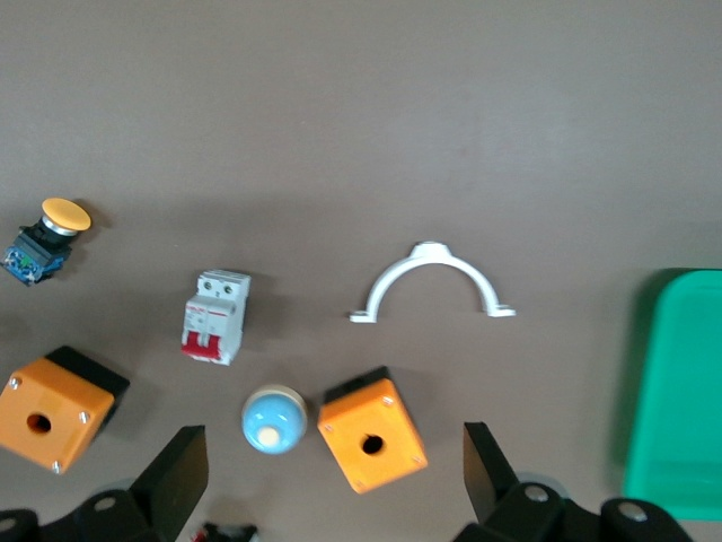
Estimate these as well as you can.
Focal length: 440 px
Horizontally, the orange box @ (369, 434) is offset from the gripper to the right.
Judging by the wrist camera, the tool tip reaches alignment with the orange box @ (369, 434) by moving down.
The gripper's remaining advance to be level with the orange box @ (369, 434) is 8.4 in.
